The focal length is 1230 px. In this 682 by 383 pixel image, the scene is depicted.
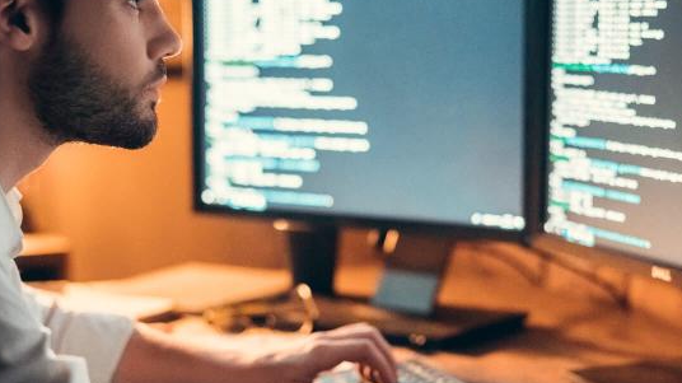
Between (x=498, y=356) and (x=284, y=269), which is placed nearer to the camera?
(x=498, y=356)

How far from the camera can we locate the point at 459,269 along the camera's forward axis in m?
2.06

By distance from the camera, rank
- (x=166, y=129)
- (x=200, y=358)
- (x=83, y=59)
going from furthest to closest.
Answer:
(x=166, y=129) → (x=200, y=358) → (x=83, y=59)

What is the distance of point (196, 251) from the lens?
2.22 metres

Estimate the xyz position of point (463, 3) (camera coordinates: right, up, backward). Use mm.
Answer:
(157, 241, -1569)

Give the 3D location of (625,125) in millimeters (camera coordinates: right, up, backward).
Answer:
(314, 73, -1349)

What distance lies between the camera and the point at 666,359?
4.68 ft

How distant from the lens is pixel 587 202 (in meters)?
1.43

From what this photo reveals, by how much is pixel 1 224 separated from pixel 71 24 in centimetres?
19

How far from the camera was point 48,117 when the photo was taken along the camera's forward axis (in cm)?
113

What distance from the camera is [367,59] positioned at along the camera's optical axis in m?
1.65

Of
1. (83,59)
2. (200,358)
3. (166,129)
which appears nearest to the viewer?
(83,59)

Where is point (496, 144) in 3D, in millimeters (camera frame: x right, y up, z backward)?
(199, 60, -1566)

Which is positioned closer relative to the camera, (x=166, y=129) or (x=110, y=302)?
(x=110, y=302)

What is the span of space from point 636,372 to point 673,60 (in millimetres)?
349

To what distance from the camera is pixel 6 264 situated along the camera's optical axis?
1.01 m

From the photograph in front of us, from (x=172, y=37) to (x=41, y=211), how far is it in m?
1.22

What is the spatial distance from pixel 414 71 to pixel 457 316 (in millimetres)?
330

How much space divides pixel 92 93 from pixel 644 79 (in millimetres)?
583

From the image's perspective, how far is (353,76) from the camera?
1658mm

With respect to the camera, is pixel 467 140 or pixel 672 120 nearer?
pixel 672 120

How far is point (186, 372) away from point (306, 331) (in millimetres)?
292

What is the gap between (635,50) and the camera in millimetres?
1321
